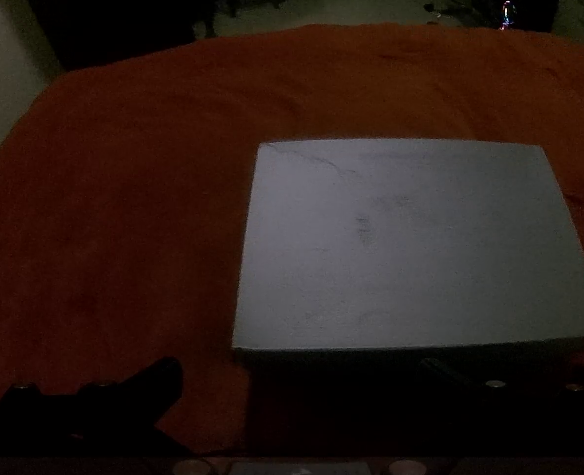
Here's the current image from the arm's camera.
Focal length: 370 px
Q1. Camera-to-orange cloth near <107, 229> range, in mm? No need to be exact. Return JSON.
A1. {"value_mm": 543}

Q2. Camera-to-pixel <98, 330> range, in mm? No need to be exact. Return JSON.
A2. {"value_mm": 436}

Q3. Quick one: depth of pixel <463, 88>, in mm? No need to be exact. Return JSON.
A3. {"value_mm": 666}

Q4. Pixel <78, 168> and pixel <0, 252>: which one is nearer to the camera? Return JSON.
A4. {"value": "pixel <0, 252>"}

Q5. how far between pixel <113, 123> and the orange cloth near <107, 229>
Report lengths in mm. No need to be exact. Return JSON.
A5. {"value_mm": 324}

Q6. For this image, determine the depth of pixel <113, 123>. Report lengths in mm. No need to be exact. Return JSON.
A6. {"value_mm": 730}

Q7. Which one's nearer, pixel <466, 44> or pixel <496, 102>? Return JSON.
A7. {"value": "pixel <496, 102>"}

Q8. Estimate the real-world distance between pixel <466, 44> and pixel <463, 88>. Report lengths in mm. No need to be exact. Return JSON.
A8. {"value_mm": 229}

